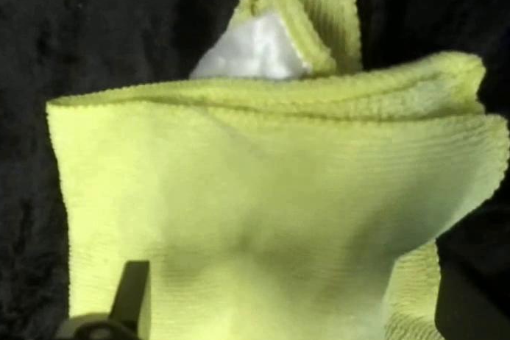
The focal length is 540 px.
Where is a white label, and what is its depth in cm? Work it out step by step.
Pixel: (254, 48)
Edges: (249, 78), (250, 20)
Span in the image = sqrt((250 - 249)^2 + (78 - 20)^2) = 58 px
Physical span: about 1.5 cm
Depth = focal length * physical span / span in the image = 540 * 1.5 / 58 = 14.0 cm
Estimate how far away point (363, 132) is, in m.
0.132
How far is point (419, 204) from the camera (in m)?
0.142
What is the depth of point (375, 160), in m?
0.135
